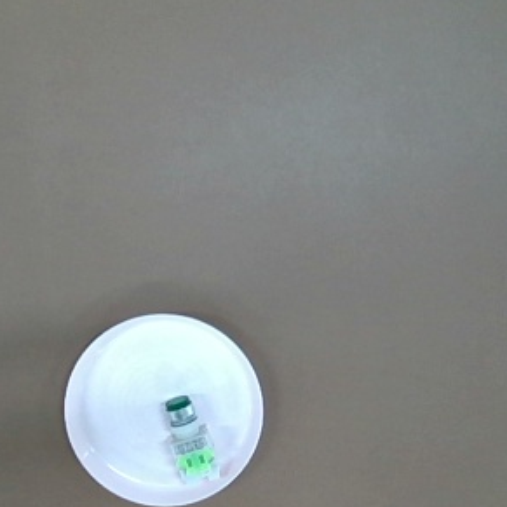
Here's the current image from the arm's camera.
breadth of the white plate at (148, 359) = 184 mm
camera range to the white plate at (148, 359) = 632 mm
